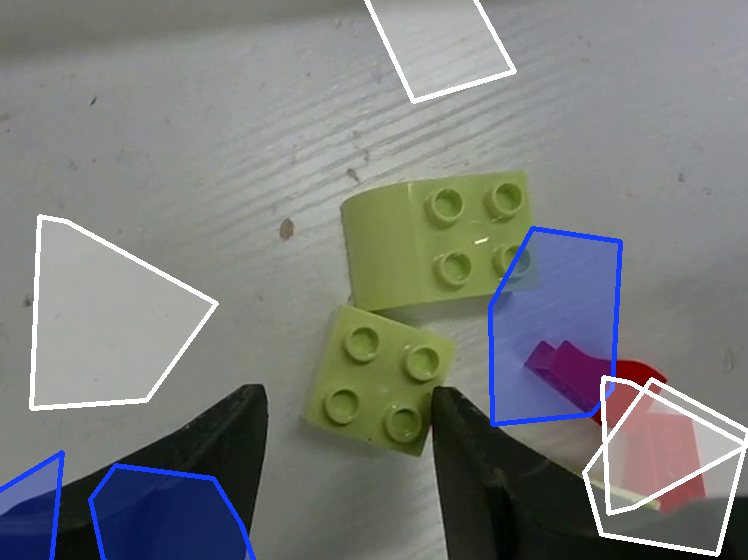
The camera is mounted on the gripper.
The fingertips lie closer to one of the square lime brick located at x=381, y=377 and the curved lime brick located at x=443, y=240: the square lime brick.
